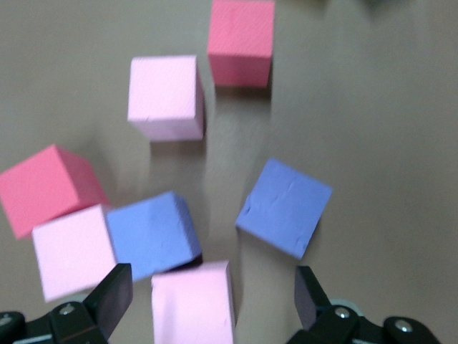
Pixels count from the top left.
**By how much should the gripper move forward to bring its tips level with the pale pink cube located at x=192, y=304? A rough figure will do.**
That'd be 5 cm.

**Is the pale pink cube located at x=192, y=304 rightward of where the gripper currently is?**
no

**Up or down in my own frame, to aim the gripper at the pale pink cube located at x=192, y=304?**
Go down.

